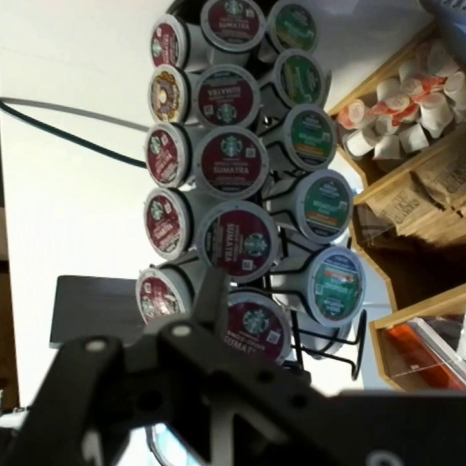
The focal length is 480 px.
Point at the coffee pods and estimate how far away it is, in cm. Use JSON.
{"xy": [232, 161], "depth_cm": 30.9}
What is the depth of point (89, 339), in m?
0.107
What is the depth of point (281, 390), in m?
0.087
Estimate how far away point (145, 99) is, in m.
0.525
